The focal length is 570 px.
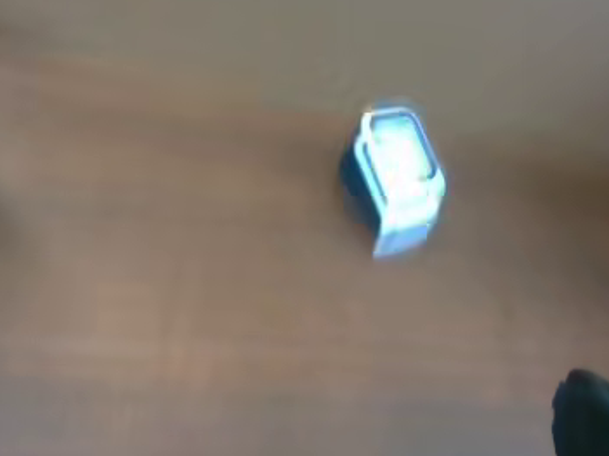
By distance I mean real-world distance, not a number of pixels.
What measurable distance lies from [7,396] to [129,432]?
0.313 ft

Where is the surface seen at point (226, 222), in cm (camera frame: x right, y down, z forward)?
(-8.2, -0.6, 58.1)

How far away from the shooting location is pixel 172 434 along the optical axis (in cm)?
44.1

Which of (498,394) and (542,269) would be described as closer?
(498,394)

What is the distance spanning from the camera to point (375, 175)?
607mm

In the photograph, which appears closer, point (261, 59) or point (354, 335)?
point (354, 335)

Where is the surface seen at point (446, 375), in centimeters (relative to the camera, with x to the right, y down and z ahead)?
(13.8, 14.4, 56.8)

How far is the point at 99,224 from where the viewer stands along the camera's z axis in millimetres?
527

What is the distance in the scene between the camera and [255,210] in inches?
23.83

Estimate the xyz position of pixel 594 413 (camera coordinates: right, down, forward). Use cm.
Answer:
(4.3, 2.7, 8.8)

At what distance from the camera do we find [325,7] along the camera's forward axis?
646 mm

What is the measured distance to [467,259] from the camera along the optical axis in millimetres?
675

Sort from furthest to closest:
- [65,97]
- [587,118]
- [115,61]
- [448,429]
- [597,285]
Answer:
[587,118] → [597,285] → [115,61] → [65,97] → [448,429]

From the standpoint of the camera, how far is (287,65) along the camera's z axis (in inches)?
27.95

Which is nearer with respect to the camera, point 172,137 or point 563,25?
point 172,137

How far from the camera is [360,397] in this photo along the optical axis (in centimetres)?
51.9

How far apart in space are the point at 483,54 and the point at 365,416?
0.48m

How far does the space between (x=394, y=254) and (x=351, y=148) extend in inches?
5.04

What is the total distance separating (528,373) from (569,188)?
344mm

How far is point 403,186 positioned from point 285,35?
0.771ft

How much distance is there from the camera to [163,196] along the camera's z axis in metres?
0.57

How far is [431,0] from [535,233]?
322 millimetres

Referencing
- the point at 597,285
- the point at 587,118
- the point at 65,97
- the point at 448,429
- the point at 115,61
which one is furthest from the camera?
the point at 587,118
